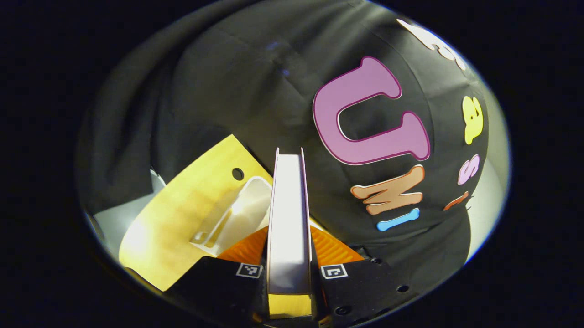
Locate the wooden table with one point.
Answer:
(182,218)

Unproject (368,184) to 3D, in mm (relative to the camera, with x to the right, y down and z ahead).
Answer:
(242, 65, 407)

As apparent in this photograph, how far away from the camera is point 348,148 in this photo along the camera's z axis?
1.030ft

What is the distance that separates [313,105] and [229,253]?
315 mm

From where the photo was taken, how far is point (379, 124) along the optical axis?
0.26 m

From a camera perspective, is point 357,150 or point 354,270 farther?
point 357,150

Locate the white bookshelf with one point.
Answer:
(237, 218)

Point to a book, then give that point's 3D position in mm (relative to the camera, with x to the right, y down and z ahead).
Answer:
[289,213], at (-2, 44, 114)

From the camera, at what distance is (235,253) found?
3.10 inches

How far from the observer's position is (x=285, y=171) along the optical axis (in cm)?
14.9

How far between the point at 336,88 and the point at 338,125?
9.5 cm

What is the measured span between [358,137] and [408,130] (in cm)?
11.6

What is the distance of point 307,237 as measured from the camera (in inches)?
3.86

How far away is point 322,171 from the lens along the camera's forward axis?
0.41 metres

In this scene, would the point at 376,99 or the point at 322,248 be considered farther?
the point at 376,99

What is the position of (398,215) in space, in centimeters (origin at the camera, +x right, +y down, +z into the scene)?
(45.4, 23.7, 46.1)

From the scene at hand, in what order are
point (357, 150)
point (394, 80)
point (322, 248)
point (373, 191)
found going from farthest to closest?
point (373, 191) > point (357, 150) > point (394, 80) > point (322, 248)

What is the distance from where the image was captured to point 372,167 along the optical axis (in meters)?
0.36

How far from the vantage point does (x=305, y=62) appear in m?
0.22

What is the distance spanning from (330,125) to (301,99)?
0.09 metres
